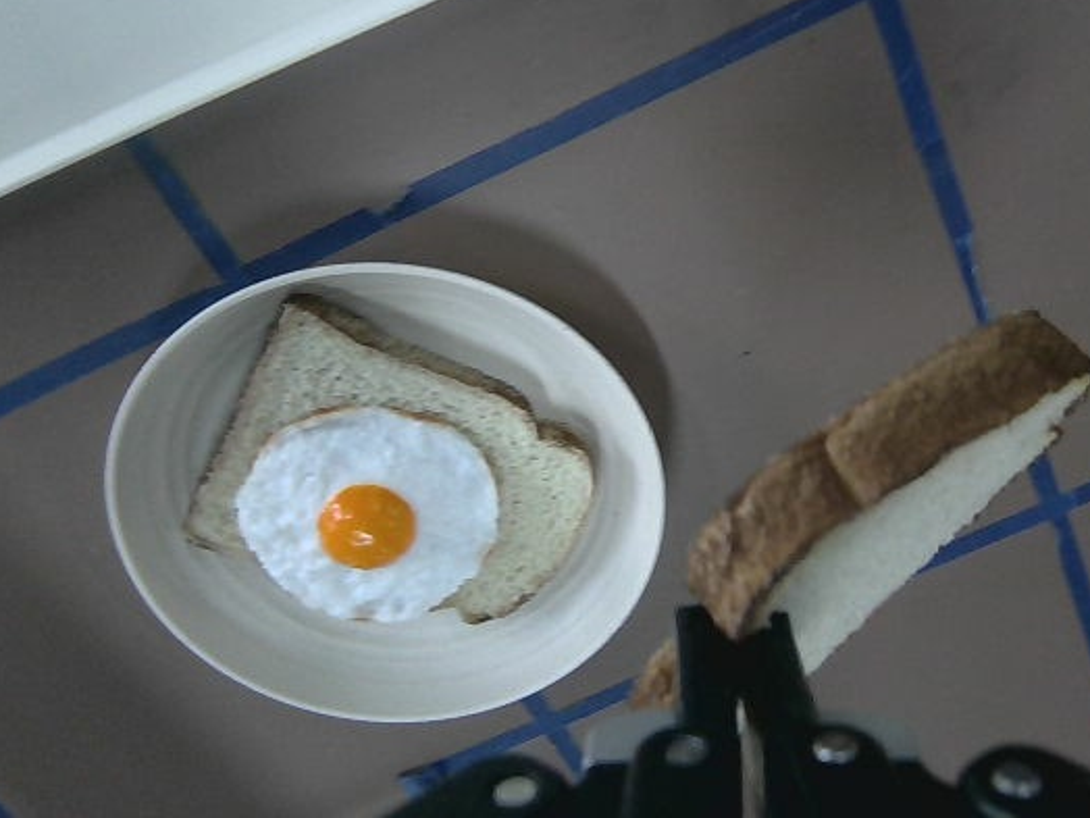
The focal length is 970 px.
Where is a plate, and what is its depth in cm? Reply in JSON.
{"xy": [575, 608], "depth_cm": 39.5}
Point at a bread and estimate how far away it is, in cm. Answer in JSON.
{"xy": [905, 486], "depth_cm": 14.6}
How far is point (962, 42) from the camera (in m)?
0.332
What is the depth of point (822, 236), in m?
0.355
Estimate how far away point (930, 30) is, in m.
0.329
